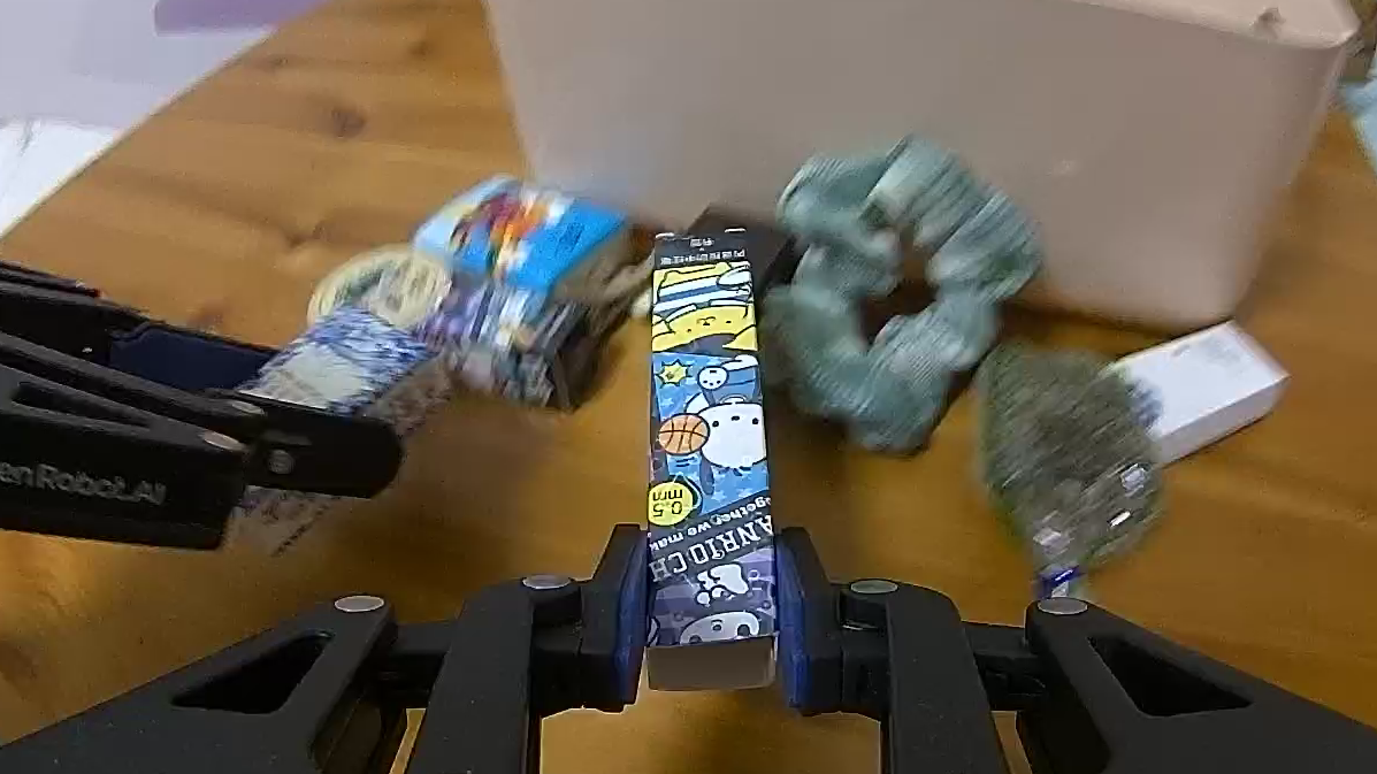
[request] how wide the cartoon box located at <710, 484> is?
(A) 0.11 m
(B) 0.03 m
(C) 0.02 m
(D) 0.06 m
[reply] (C) 0.02 m
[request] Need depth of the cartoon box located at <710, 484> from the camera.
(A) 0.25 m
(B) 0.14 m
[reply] (B) 0.14 m
